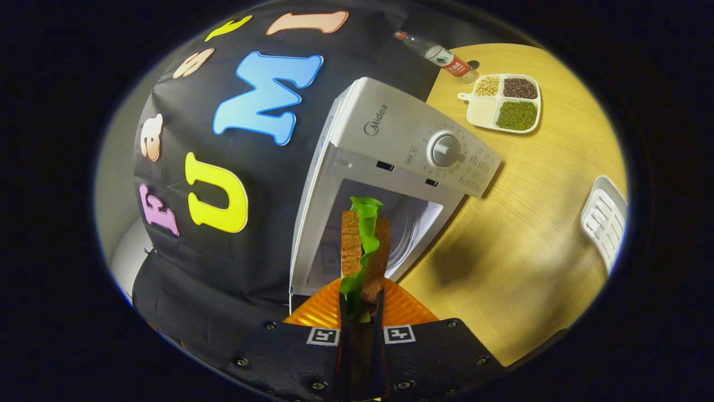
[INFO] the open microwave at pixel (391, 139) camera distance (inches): 5.9
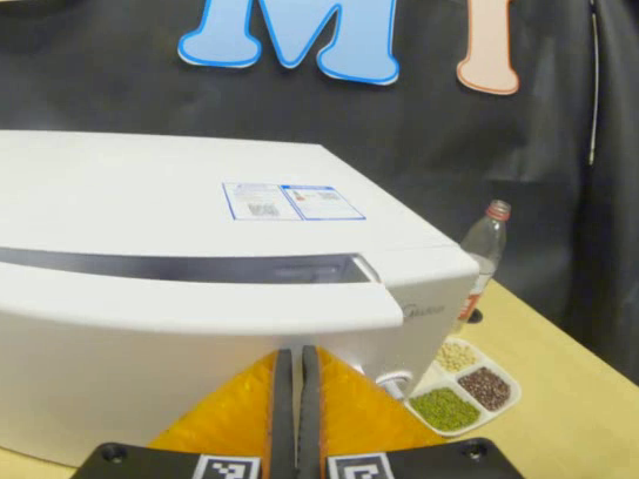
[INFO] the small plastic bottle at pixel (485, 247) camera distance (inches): 19.0
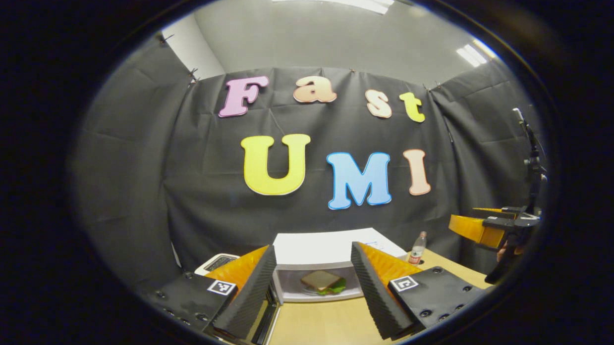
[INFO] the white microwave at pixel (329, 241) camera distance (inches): 21.2
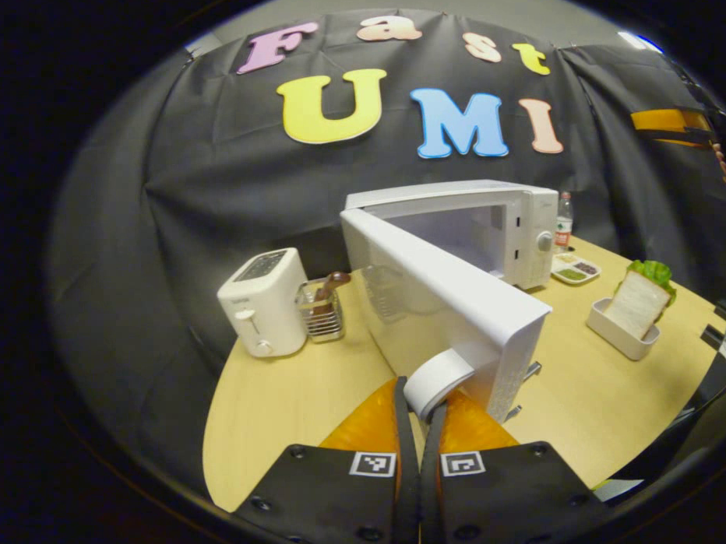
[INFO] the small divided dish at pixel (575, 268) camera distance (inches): 20.7
